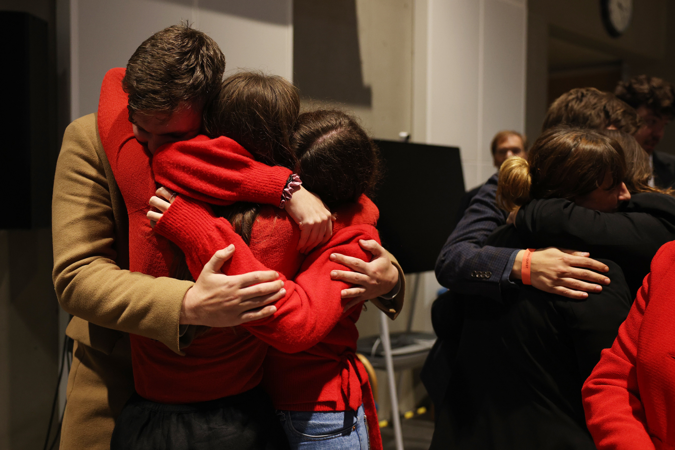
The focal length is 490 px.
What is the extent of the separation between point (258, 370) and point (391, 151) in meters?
1.65

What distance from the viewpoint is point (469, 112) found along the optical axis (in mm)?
3625

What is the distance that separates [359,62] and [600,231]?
2.31 meters

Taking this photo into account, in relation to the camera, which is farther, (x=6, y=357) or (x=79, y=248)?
(x=6, y=357)

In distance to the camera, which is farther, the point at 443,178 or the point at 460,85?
the point at 460,85

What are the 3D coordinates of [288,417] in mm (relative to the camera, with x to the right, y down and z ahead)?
(-107, 424, 1082)

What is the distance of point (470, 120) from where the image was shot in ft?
11.9

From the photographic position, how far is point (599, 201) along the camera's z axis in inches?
50.1

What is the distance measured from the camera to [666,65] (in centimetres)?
604

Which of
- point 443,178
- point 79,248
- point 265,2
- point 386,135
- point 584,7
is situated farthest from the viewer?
point 584,7

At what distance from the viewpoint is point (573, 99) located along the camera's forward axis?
1643 mm

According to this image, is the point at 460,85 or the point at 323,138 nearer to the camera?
the point at 323,138

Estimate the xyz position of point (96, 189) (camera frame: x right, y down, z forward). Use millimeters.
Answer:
(-529, -77, 1078)

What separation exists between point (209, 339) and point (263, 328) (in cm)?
14

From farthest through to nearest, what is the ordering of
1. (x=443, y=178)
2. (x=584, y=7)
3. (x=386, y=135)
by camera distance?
(x=584, y=7) > (x=386, y=135) > (x=443, y=178)

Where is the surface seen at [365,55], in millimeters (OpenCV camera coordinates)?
(180, -1112, 3217)

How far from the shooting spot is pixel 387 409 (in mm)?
3391

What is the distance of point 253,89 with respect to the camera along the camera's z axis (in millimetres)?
1015

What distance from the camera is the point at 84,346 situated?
118cm

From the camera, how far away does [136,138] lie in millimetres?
1058

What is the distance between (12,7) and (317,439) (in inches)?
72.9

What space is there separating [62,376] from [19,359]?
17 cm

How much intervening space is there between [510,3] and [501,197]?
10.1 feet
